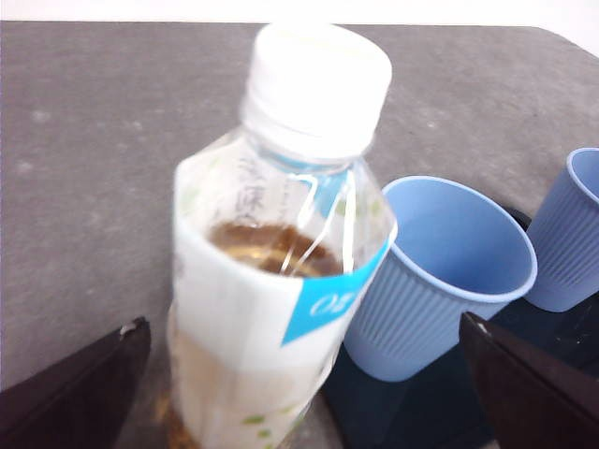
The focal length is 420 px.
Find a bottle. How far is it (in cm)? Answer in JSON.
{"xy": [285, 228], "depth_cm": 9.9}
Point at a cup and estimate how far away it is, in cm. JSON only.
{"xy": [460, 256], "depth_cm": 25.3}
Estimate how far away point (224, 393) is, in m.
0.12
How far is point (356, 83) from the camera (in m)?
0.09
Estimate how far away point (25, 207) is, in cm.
31.3
